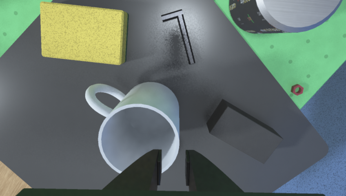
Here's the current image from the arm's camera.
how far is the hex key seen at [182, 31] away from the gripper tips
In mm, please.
Distance from the claw tips to the hex key seen at [182, 31] is estimated at 197 millimetres.
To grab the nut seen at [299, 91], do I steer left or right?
Relative to the gripper, the nut seen at [299, 91] is on the right.
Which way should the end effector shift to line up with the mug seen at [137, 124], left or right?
To center on the mug seen at [137, 124], the arm must translate left.
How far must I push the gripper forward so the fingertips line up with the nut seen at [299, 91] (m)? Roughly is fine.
Measured along the approach axis, the fingertips are short of the nut seen at [299, 91] by 0.18 metres.
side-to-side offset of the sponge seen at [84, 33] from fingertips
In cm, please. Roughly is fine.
The sideways correction needed to align the end effector with the sponge seen at [84, 33] is 11 centimetres left.
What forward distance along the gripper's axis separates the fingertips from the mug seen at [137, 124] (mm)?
Along the tool axis, the mug seen at [137, 124] sits beyond the tool tip by 187 millimetres.
